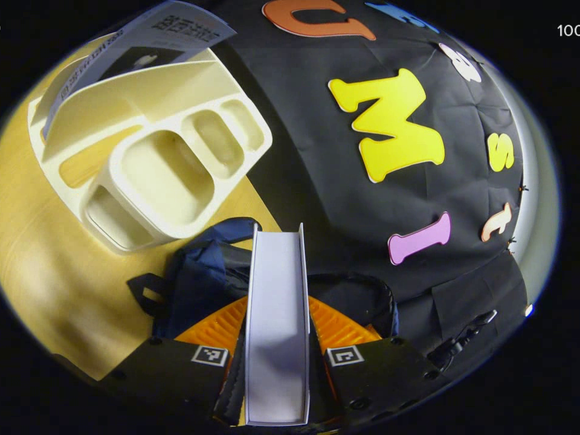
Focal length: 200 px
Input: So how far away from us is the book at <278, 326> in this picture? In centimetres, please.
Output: I'd say 9.8 centimetres.
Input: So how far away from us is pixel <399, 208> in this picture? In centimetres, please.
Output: I'd say 56.4 centimetres.
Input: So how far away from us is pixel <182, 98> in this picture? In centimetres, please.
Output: I'd say 21.9 centimetres.
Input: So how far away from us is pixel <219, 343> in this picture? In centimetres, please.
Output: I'd say 7.6 centimetres.
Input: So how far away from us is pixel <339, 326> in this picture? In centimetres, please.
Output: I'd say 9.6 centimetres.
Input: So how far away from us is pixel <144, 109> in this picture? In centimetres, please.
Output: I'd say 21.5 centimetres.
